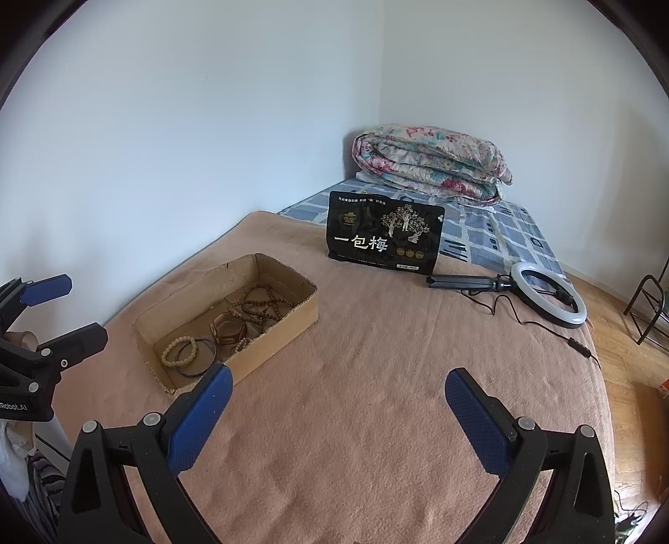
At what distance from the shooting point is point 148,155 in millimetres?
362

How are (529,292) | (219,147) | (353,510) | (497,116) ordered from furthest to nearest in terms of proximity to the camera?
(497,116), (219,147), (529,292), (353,510)

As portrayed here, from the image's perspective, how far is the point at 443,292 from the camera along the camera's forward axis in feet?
1.601

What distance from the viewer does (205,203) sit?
1.814 feet

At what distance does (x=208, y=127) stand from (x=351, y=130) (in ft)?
2.763

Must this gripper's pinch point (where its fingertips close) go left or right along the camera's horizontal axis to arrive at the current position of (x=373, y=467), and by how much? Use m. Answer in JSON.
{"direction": "right", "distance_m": 0.040}

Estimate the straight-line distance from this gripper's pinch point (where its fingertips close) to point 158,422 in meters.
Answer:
0.090

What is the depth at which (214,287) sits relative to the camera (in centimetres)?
41.5

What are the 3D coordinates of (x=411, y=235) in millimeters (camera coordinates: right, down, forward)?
(151, -111, 496)

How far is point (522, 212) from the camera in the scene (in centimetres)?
110.3

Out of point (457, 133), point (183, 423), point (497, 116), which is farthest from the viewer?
point (497, 116)

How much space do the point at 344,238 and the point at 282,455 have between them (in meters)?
0.421

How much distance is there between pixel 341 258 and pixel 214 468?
18.37 inches

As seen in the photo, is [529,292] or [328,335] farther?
[529,292]

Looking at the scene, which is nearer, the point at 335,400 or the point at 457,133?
the point at 335,400

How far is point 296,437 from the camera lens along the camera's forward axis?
261mm

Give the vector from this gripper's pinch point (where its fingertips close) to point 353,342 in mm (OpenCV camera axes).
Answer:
(25, 41, 253)

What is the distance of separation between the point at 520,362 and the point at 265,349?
410mm

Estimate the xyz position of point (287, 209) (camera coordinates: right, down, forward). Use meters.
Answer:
(-0.173, -0.287, 0.861)

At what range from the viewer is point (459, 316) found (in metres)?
0.434

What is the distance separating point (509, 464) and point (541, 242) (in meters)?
1.144

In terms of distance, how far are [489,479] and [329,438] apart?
208mm

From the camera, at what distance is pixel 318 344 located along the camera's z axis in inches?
14.82

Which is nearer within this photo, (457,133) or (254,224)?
(254,224)

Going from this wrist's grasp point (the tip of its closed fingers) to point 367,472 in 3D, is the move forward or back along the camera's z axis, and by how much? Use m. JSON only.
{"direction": "forward", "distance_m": 0.101}

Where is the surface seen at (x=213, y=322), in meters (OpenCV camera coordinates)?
(-0.205, 0.051, 0.391)

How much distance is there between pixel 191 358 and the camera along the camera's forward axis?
32.2cm
